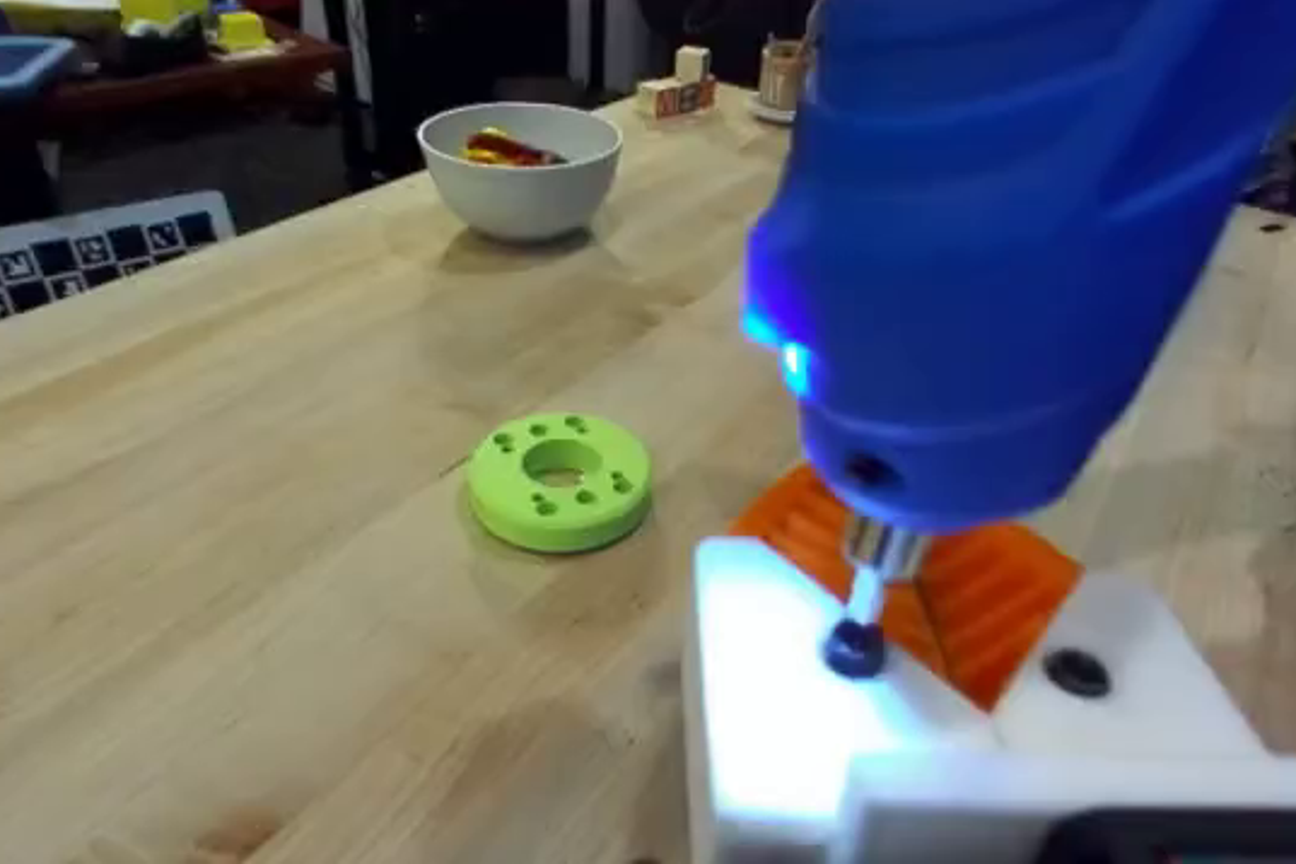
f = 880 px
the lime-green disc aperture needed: 85 mm
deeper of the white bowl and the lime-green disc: the white bowl
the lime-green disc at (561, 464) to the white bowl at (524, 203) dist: 253 mm
